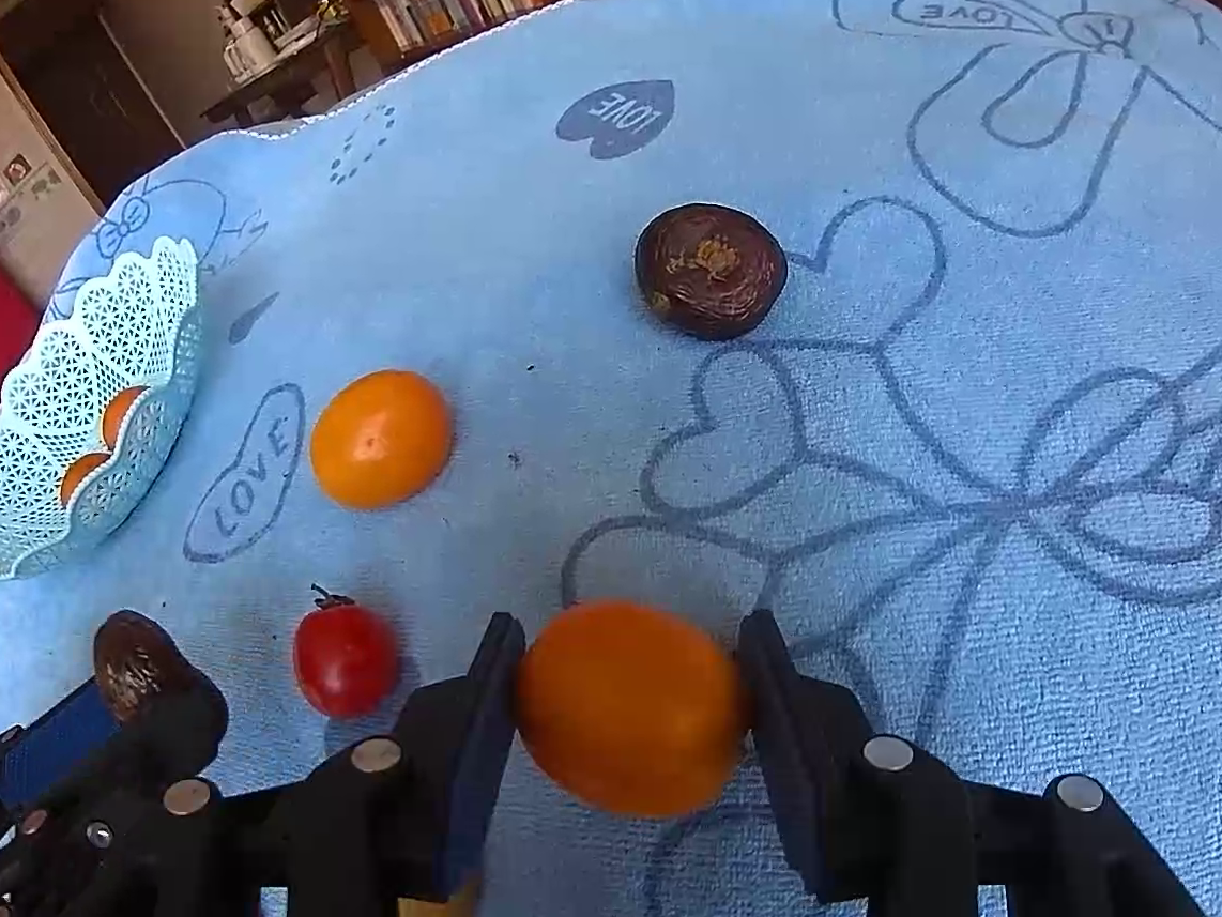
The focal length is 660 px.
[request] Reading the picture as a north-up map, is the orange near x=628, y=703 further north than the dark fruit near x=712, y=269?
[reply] no
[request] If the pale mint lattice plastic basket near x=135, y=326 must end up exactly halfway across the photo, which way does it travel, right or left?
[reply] right
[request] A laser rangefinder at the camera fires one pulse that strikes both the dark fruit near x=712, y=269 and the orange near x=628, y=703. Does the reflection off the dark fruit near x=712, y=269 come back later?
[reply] yes
